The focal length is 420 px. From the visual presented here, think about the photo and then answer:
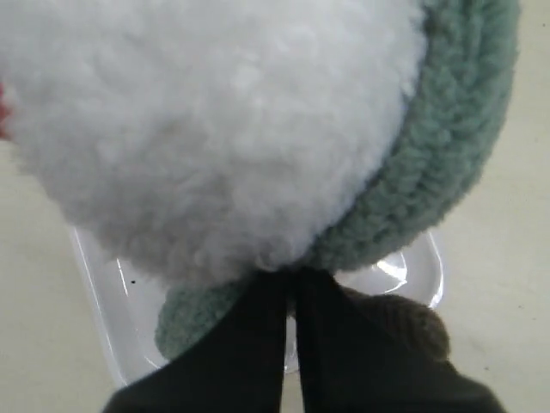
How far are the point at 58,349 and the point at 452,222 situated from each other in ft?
0.795

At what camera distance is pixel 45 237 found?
250 mm

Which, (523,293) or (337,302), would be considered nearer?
(337,302)

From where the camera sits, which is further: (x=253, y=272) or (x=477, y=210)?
(x=477, y=210)

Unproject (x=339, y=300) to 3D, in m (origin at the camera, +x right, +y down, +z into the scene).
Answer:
(0.014, 0.023, 0.089)

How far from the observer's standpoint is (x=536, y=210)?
254 mm

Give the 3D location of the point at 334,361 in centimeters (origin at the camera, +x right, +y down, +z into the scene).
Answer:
(0.9, 2.6, 6.5)

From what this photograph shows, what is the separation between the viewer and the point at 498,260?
0.829ft

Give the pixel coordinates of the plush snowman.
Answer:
(215, 129)

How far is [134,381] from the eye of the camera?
243mm

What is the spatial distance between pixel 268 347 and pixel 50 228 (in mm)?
221

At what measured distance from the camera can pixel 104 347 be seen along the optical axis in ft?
0.811

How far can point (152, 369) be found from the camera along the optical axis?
24.6 centimetres

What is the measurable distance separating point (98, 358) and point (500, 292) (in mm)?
238

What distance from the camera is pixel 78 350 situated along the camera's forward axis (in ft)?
0.811

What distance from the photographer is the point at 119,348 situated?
0.799 ft

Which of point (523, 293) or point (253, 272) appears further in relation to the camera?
point (523, 293)

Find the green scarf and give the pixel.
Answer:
[430,188]

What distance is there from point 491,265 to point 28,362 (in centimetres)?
27.5
